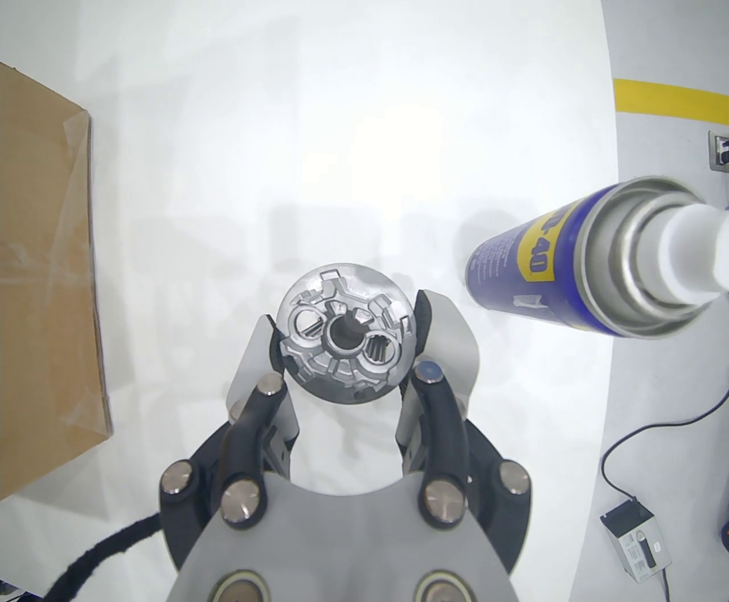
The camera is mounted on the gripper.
The photo places point (631, 518) at a depth of 0.68 metres.
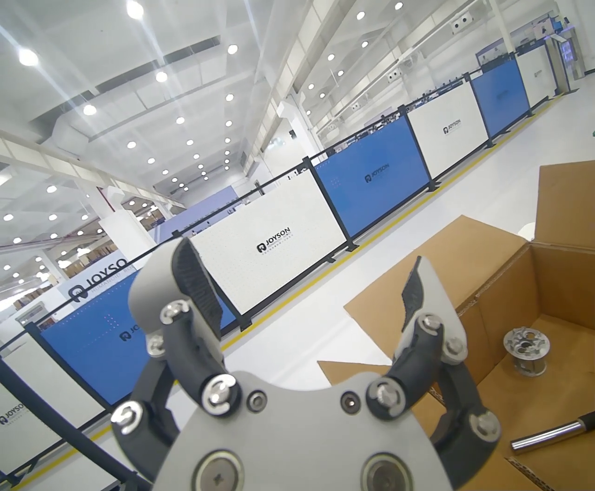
The photo places point (249, 321) at a depth of 2.37 metres.
